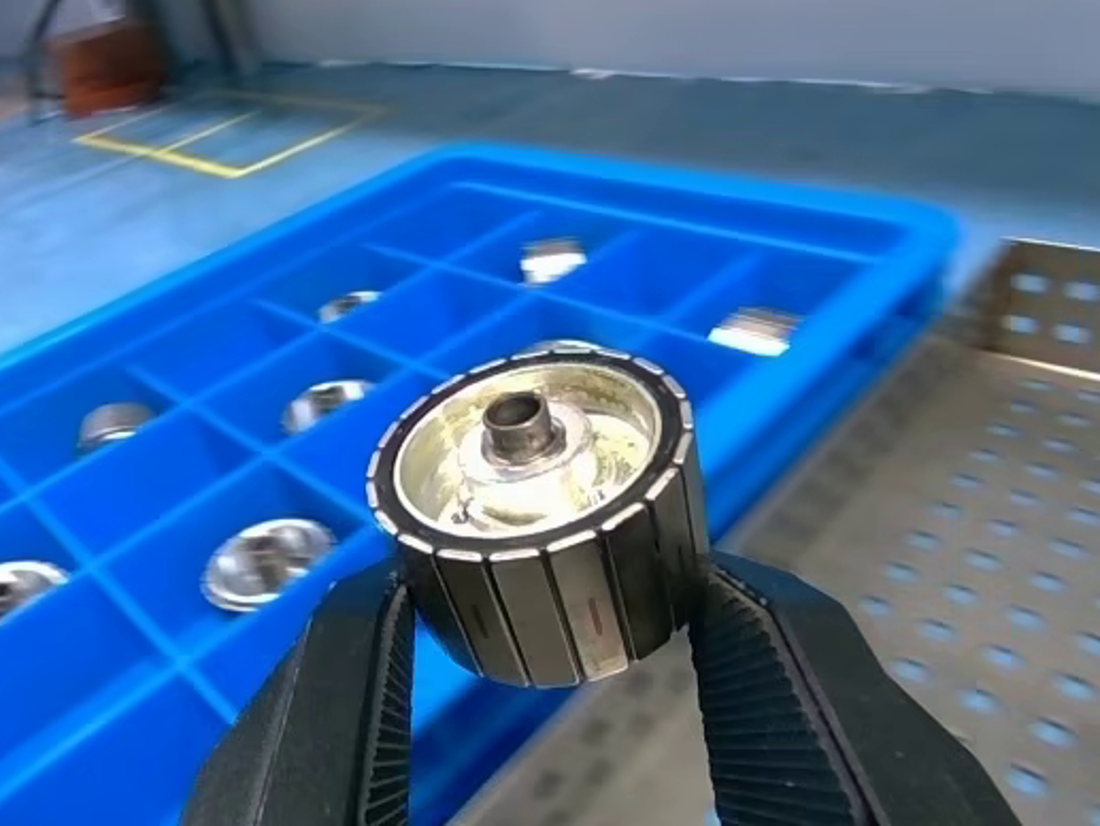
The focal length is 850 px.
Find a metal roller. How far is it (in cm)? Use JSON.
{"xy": [535, 490], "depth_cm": 8.6}
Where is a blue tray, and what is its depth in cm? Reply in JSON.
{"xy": [75, 678], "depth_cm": 22.4}
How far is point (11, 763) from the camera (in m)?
0.218
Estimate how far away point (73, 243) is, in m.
0.565
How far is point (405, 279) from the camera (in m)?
0.337
